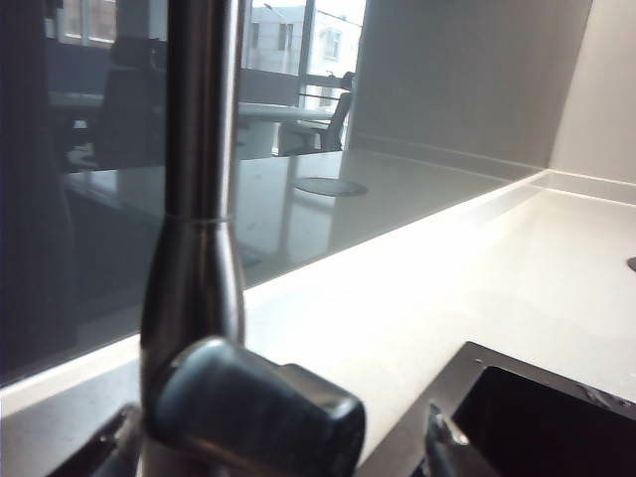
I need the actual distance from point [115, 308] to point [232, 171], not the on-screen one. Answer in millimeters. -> 132
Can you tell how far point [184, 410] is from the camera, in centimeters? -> 11.0
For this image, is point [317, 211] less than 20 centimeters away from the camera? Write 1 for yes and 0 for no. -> 0
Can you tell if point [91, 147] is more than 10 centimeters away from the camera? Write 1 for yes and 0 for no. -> 1
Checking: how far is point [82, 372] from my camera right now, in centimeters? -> 21.7
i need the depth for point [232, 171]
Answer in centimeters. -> 16.4
